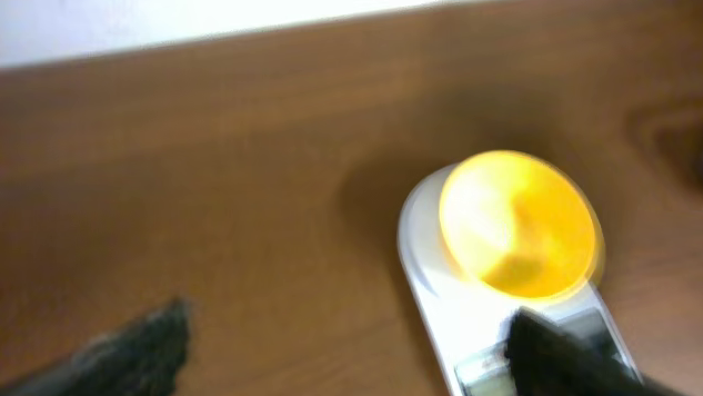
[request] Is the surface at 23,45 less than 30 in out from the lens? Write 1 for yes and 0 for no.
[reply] 1
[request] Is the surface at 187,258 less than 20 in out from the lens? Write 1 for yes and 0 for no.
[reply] 1
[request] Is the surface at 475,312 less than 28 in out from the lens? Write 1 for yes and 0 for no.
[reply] 1
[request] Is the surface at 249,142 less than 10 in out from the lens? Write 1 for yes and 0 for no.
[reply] 0
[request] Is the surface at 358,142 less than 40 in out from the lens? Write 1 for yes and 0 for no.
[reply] 1
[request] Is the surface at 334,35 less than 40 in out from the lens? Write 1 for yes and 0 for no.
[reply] 1
